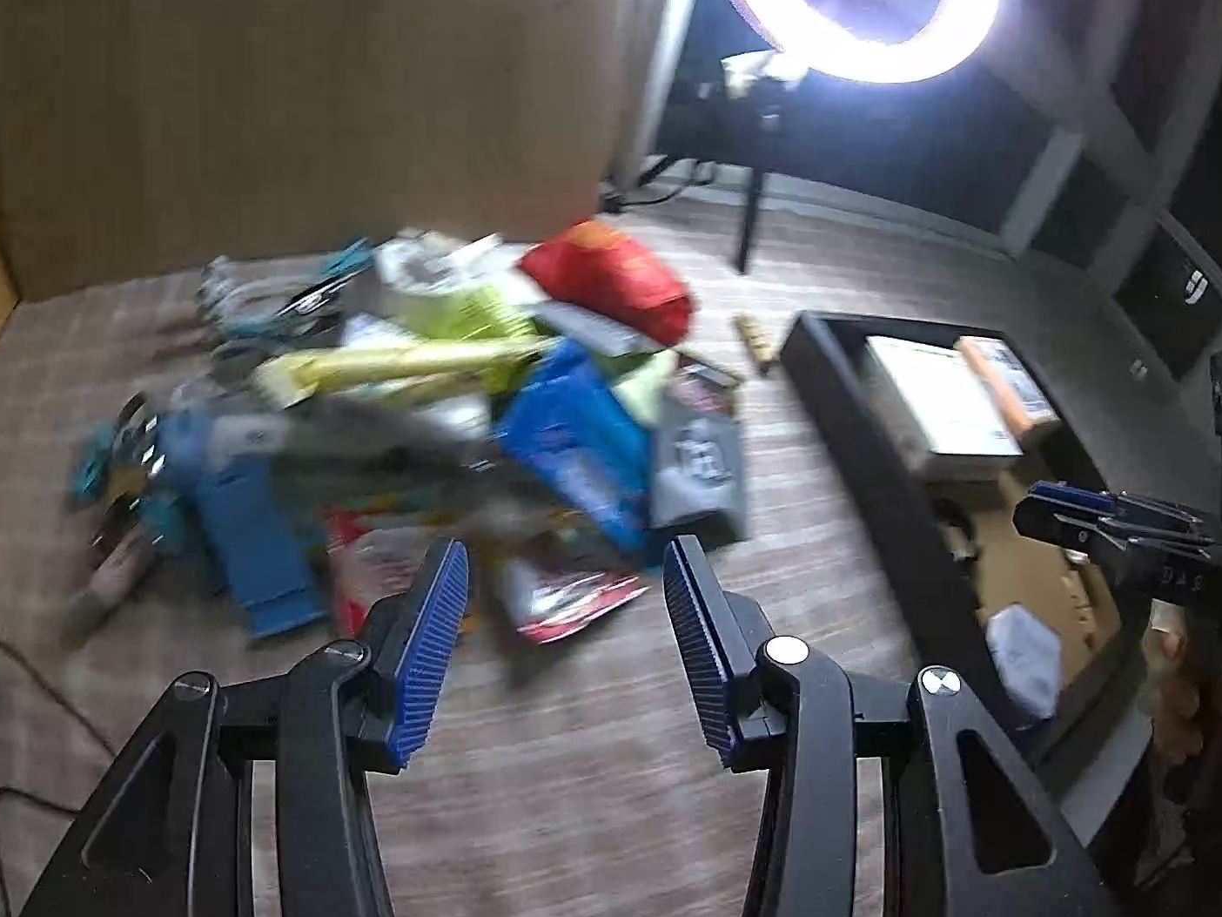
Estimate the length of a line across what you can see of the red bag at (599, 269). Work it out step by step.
True span: about 11.8 cm
Opposite edges: (539, 244), (695, 309)
Span in the image = sqrt((695 - 539)^2 + (309 - 244)^2) = 169 px
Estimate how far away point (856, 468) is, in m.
0.309
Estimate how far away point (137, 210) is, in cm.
30.3
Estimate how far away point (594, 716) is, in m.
0.207
